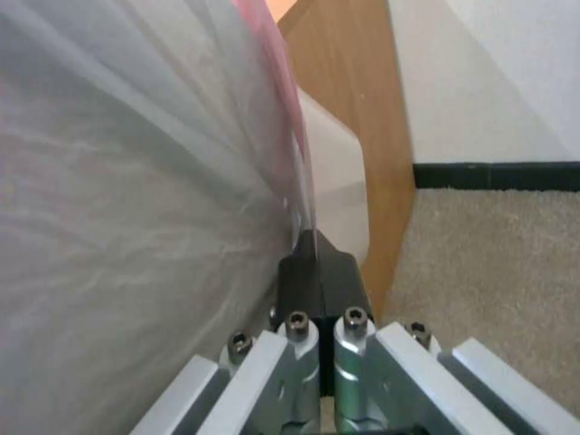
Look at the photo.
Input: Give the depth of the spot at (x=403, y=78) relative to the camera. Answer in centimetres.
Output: Roughly 62.3 cm.
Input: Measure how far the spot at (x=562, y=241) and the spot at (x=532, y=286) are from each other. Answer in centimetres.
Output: Roughly 8.9 cm.
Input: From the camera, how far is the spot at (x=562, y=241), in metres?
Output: Roughly 0.515 m.
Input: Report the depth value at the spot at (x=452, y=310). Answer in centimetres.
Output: Roughly 53.5 cm.
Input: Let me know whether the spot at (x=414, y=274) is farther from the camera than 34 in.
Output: No.
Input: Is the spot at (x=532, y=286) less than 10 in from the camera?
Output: No.
